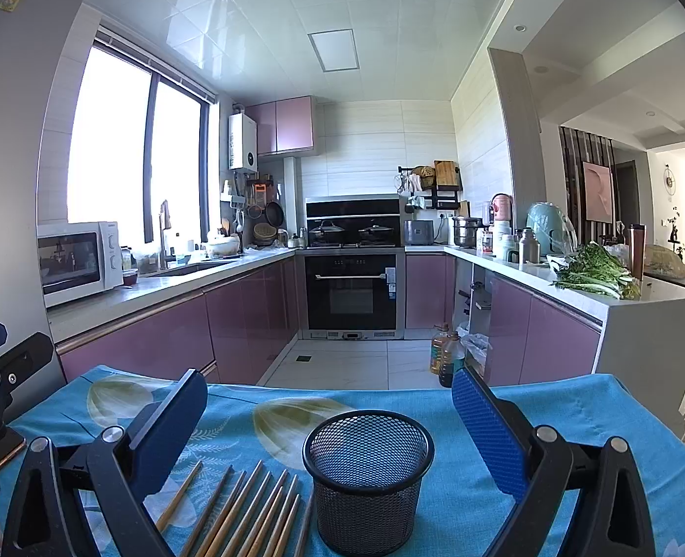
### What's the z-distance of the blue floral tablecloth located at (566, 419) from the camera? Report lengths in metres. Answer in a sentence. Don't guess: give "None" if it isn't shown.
The photo places the blue floral tablecloth located at (566, 419) at a depth of 0.3 m.

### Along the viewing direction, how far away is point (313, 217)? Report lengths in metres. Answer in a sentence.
Measured from the camera, point (313, 217) is 2.8 m away.

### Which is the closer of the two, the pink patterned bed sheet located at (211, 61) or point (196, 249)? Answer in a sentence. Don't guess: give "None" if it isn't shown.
None

